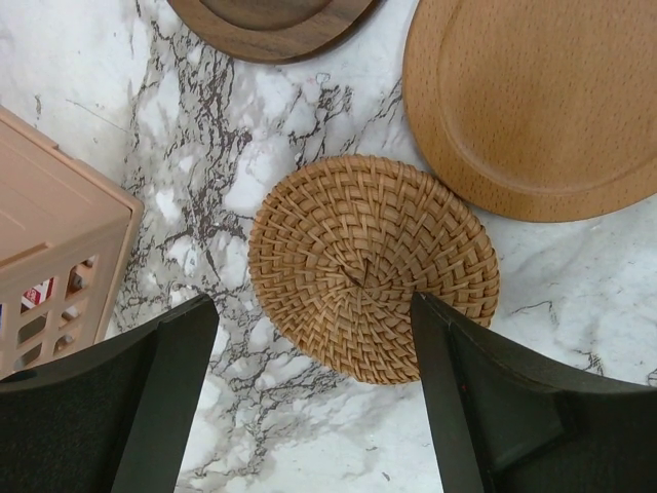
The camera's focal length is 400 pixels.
<question>Camera distance of point (x=296, y=367)?</question>
<answer>The estimated depth of point (x=296, y=367) from the camera is 19.5 cm.</answer>
<question>whats closer to the camera point (x=428, y=133) or point (x=308, y=197)</question>
<answer>Of the two, point (x=428, y=133) and point (x=308, y=197), the one nearest the camera is point (x=428, y=133).</answer>
<question>I need to know which is nearer the camera, point (x=507, y=255) or point (x=641, y=102).</question>
<answer>Of point (x=507, y=255) and point (x=641, y=102), the one in front from the camera's view is point (x=641, y=102).</answer>
<question>From the camera, how far is point (x=424, y=150)?</question>
<answer>Along the camera's viewing axis, point (x=424, y=150) is 12.9 cm out.</answer>
<question>How far into the scene is point (x=544, y=154), counting from the camera?</question>
<answer>The distance from the camera to point (x=544, y=154) is 11.9 cm.</answer>
